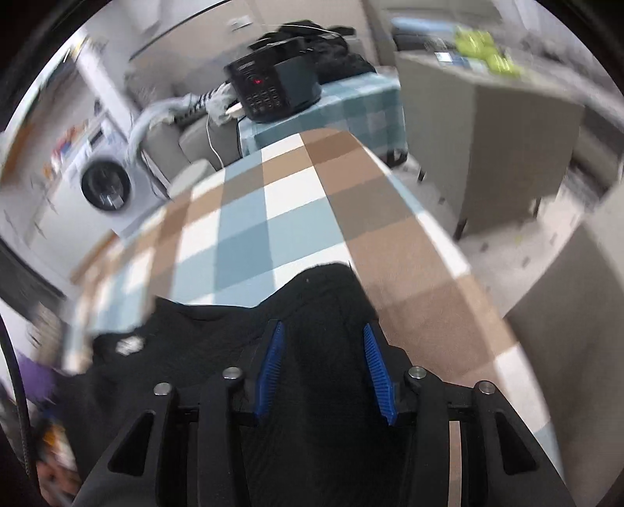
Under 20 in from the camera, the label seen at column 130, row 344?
Yes.
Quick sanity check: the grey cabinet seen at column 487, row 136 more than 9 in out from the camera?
Yes.
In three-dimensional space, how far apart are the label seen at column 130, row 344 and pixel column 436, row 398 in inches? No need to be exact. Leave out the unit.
12
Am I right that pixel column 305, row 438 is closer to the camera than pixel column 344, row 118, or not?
Yes.
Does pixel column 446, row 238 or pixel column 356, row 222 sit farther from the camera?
pixel column 356, row 222
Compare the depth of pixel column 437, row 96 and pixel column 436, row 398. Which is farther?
pixel column 437, row 96
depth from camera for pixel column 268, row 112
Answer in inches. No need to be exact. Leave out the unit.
24
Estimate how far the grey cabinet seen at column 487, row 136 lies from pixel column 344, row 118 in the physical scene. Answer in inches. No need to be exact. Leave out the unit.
19
